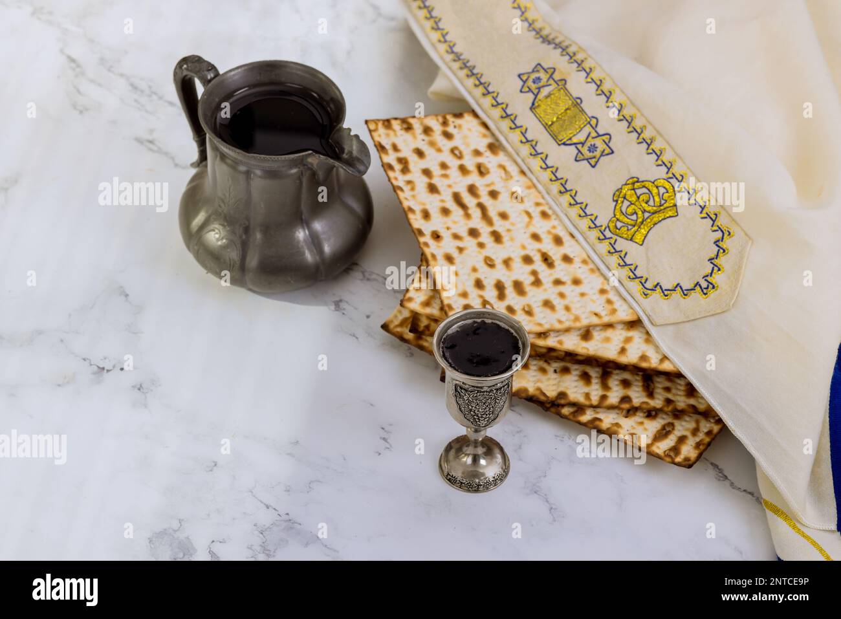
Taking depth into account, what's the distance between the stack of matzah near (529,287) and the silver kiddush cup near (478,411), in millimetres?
113 millimetres.

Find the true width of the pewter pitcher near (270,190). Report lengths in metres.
0.114 metres.

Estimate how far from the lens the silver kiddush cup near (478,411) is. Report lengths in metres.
0.748 metres.

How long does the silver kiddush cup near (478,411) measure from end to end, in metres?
0.094 metres.

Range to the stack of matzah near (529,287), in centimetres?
83.5 centimetres.

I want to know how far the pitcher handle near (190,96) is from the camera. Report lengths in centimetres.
83.8 centimetres.

